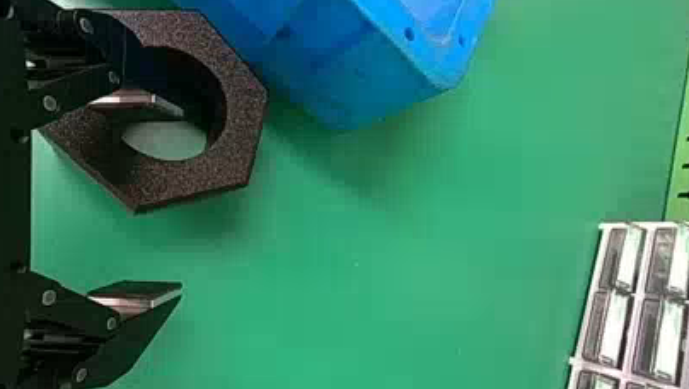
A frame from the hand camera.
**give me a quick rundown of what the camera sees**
Two black gripper fingers come in from the left, with a dark speckled hexagonal piece with a round hole by the upper one. A blue angular object sits at the top, and a white-framed grid of small compartments is at the lower right. Everything is over a green surface, with a strip of lighter green at the right edge.

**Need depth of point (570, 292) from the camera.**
About 39.7 centimetres.

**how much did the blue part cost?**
I can't tell what the blue part cost from a photo.

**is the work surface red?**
No, the work surface is green.

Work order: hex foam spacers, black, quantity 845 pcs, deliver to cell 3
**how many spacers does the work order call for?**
The work order calls for 845 pcs.

